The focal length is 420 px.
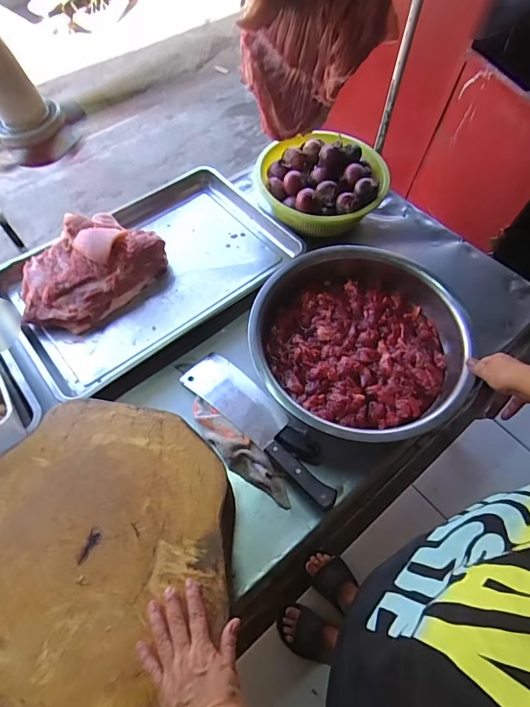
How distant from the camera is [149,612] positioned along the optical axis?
52.6 cm

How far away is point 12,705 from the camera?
48.3 centimetres

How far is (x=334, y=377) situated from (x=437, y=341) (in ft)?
0.71

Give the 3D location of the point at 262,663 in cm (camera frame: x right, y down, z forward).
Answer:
(-0.7, 81.3, 109.5)

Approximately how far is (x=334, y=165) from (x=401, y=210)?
246mm

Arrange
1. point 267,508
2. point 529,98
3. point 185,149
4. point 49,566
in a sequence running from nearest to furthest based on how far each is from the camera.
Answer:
point 49,566 → point 267,508 → point 529,98 → point 185,149

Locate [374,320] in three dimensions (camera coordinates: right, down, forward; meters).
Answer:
(0.204, -0.062, 0.783)

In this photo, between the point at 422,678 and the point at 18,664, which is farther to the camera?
the point at 18,664

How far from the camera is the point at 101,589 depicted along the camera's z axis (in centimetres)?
54.6

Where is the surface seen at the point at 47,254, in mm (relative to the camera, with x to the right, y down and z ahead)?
(-457, -208, 886)

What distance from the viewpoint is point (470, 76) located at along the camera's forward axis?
129.2 centimetres

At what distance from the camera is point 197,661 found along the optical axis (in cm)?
48.6

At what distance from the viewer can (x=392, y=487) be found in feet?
4.46

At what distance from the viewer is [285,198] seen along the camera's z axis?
938 mm

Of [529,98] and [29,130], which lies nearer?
[29,130]

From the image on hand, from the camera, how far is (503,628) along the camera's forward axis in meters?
0.21

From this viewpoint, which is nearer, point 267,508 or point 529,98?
point 267,508

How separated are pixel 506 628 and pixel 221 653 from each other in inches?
16.05

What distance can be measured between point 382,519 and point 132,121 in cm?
210.1

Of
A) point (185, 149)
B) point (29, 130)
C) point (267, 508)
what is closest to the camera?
point (29, 130)

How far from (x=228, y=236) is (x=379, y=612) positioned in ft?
2.73

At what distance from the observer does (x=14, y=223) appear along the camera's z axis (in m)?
2.13

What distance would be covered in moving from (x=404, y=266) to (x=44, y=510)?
2.366 feet
